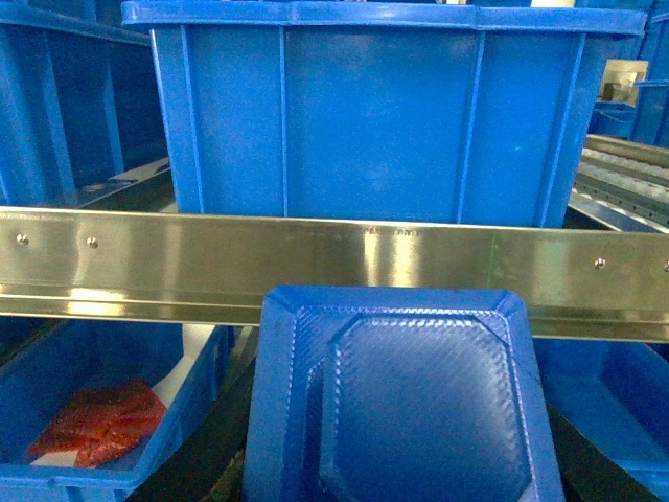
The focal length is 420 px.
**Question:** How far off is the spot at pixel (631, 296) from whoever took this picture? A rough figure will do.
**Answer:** About 34 cm

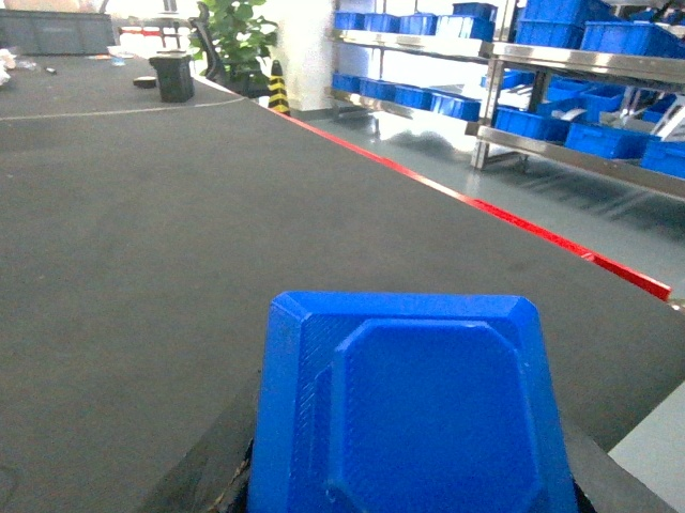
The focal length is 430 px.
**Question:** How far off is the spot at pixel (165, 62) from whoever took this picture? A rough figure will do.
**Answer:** About 135 cm

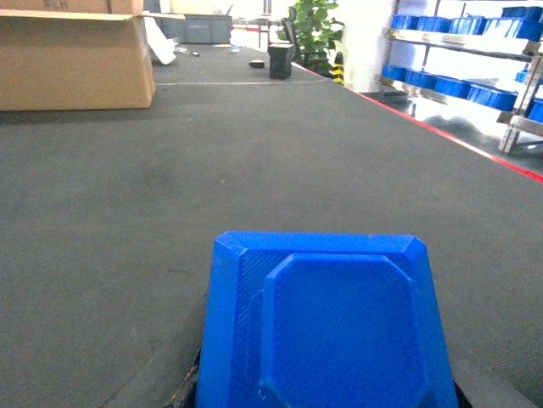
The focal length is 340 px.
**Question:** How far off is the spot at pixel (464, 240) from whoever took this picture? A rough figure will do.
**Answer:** About 50 cm

